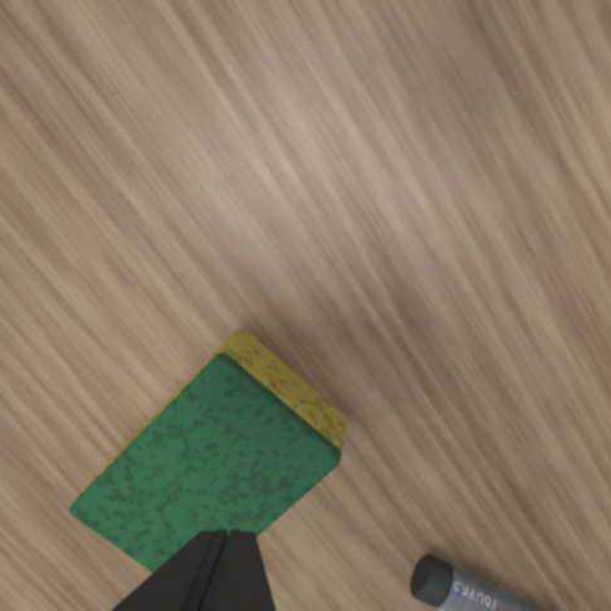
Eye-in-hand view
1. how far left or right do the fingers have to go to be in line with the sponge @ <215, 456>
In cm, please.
Left: 2.5 centimeters.
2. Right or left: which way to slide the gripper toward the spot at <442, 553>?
Right.
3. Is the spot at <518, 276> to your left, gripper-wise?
No.
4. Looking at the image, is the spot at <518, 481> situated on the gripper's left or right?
Right.
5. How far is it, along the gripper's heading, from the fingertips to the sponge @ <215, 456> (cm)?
Roughly 6.7 centimeters.
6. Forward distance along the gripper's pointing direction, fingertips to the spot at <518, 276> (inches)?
Roughly 3.8 inches.
